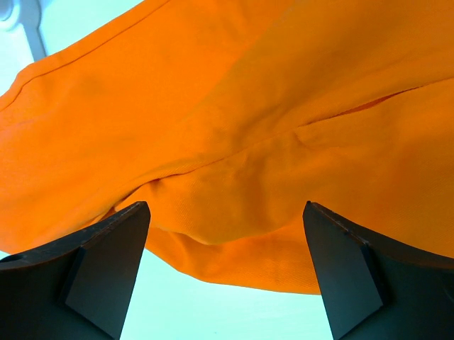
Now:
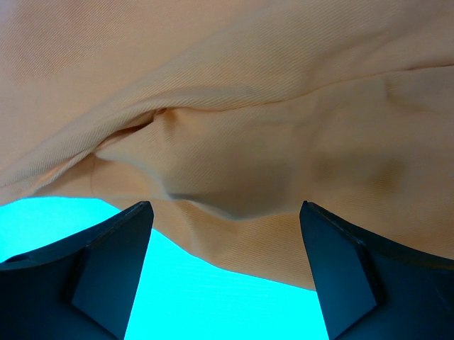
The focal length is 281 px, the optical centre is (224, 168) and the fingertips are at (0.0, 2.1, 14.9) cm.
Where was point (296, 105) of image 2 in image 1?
[233, 159]
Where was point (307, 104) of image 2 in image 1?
[241, 158]
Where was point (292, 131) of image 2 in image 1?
[234, 177]
